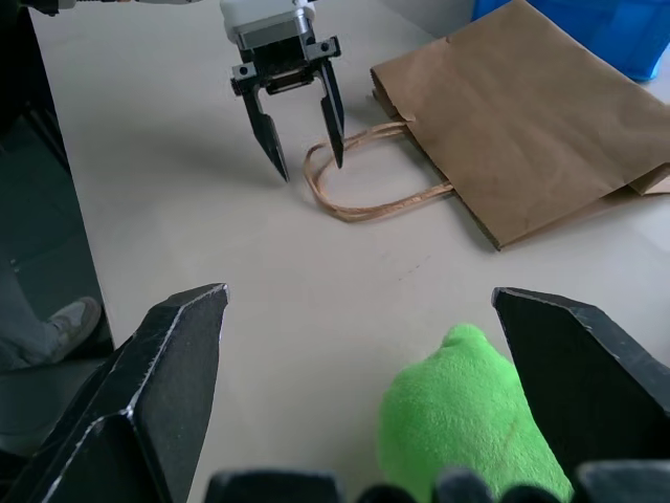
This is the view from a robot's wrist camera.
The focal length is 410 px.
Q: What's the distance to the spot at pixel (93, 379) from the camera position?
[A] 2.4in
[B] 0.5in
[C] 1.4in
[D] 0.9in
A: [A] 2.4in
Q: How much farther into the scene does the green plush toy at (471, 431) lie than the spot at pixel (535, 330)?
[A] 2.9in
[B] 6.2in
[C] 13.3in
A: [A] 2.9in
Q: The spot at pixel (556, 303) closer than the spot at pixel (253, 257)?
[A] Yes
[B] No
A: [A] Yes
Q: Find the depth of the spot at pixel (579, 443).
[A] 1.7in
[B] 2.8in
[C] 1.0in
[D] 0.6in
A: [B] 2.8in
